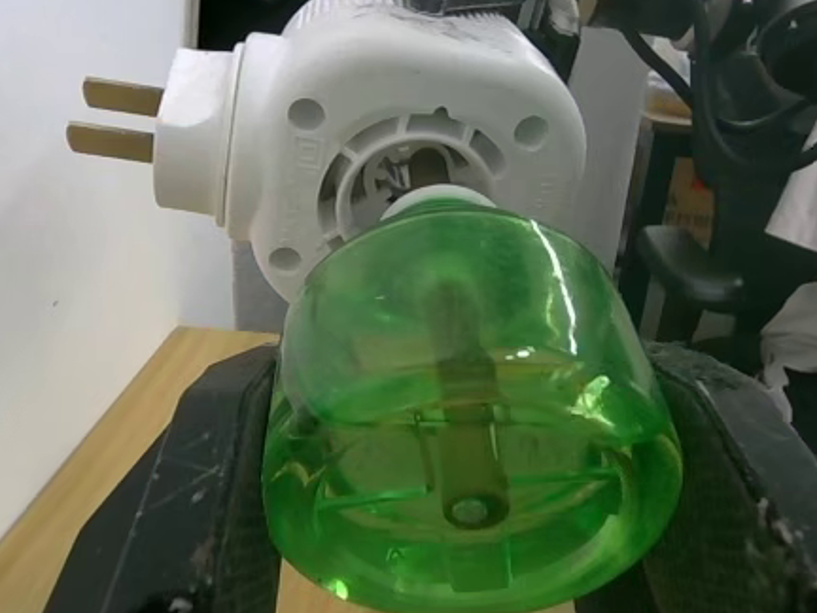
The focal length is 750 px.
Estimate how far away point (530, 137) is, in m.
0.118
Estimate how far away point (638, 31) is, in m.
0.297
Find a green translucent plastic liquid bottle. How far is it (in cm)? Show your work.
Position in the image: (471, 460)
Opposite edges: (279, 385), (677, 446)
Apparent span = sqrt((677 - 279)^2 + (446 - 385)^2) = 403 px
Real span: about 3.9 cm
Depth = focal length * real span / apparent span = 750 * 3.9 / 403 = 7.3 cm
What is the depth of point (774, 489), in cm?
6.3
